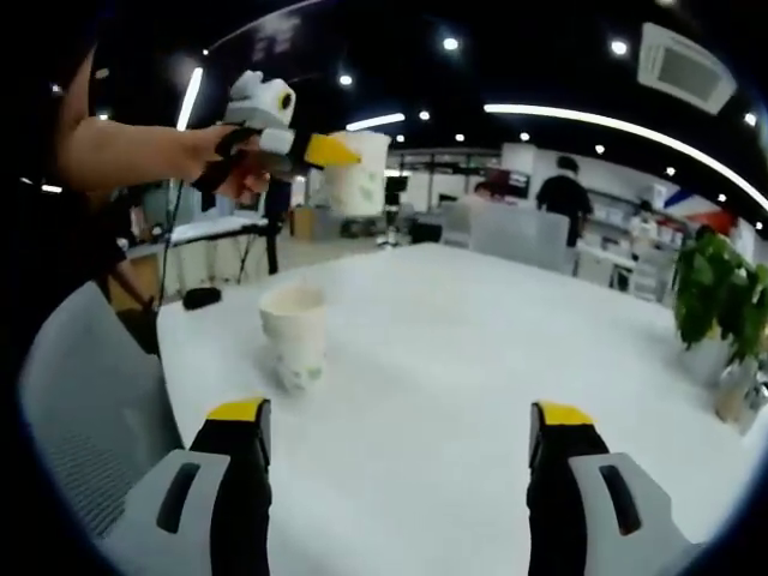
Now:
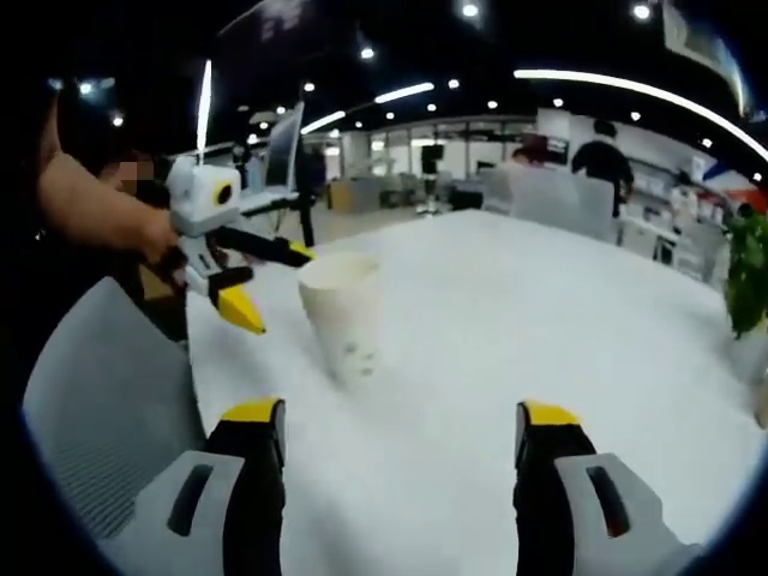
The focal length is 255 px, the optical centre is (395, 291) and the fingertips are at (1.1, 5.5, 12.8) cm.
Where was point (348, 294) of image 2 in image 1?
[306, 321]
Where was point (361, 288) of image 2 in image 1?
[317, 316]
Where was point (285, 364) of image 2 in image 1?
[249, 378]
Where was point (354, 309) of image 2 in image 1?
[310, 334]
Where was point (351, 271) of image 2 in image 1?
[308, 300]
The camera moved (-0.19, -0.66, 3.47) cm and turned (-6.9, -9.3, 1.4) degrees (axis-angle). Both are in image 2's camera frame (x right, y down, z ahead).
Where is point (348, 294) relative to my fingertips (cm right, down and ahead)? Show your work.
Same point in image 1: (306, 321)
Lens distortion: too large to triangulate
Depth ≈ 18.7 cm
Right of the camera = (x - centre x) * depth / focal length = (348 - 395) * 18.7 / 255 = -3.4 cm
Down from the camera = (y - centre y) * depth / focal length = (294 - 291) * 18.7 / 255 = 0.2 cm
Offset = (right, down, depth) - fingertips = (-3.4, 0.2, 18.7) - (1.1, 5.5, 12.8) = (-4.5, -5.3, 5.9) cm
Between the fingers? no
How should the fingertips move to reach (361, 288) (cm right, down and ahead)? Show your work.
Same point in image 1: (317, 316)
Lens distortion: small
Without the rotation = (317, 316) rotated by (6.9, 9.3, -1.4) degrees = (361, 286)
Parallax in y = 286 - 288 = -2 px, too small to triangulate
Depth ≈ 19.1 cm
Right of the camera = (x - centre x) * depth / focal length = (361 - 395) * 19.1 / 255 = -2.5 cm
Down from the camera = (y - centre y) * depth / focal length = (288 - 291) * 19.1 / 255 = -0.2 cm
Offset = (right, down, depth) - fingertips = (-2.5, -0.2, 19.1) - (1.1, 5.5, 12.8) = (-3.6, -5.7, 6.3) cm
Between the fingers? no
